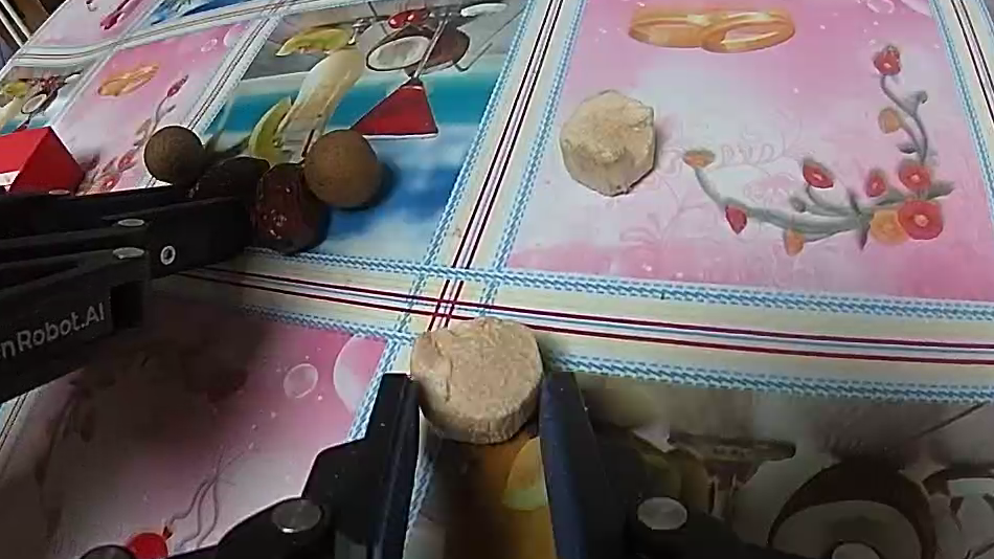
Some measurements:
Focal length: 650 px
Could you estimate how far the small brown round fruit @ (342, 166) is from the camera? A rough figure will do. Answer in a sentence.
Answer:
The small brown round fruit @ (342, 166) is at a depth of 0.17 metres.
open gripper how much for the small brown round fruit @ (342, 166)? A rough figure will do. Answer in a sentence.
Answer:
To fit around the small brown round fruit @ (342, 166), the fingers should spread 0.02 metres.
what's the real distance the small brown round fruit @ (342, 166) to the pale round chunk @ (476, 375)
A rough figure will do. Answer in a sentence.
Answer:
The small brown round fruit @ (342, 166) and the pale round chunk @ (476, 375) sit about 0.07 metres from each other.
What's the depth to the pale round chunk @ (476, 375)? A rough figure will do. Answer in a sentence.
Answer:
From the viewpoint of this photo, the pale round chunk @ (476, 375) is 0.13 metres away.
